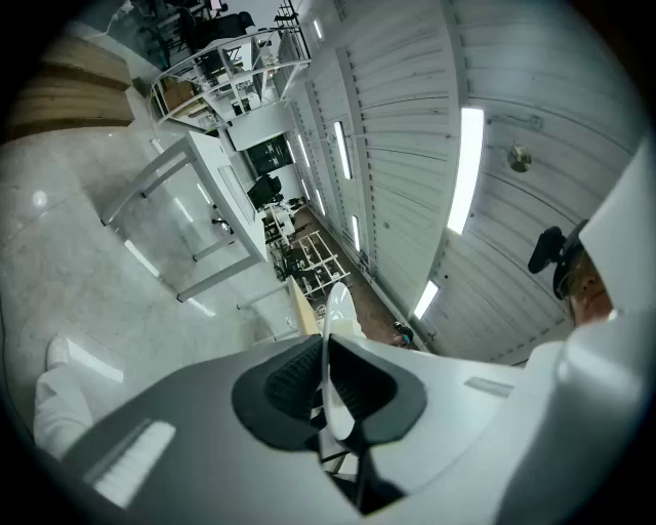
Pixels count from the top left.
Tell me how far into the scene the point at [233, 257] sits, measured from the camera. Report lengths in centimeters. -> It's roughly 185.9 centimeters from the lens.
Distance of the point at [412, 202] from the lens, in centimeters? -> About 204.3 centimeters.
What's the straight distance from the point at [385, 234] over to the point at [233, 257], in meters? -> I'd say 2.870 meters.
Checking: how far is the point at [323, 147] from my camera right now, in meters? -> The point at [323, 147] sits about 3.483 meters away.
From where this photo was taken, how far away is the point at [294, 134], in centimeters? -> Somewhere near 376.1 centimeters.
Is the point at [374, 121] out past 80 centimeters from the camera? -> yes
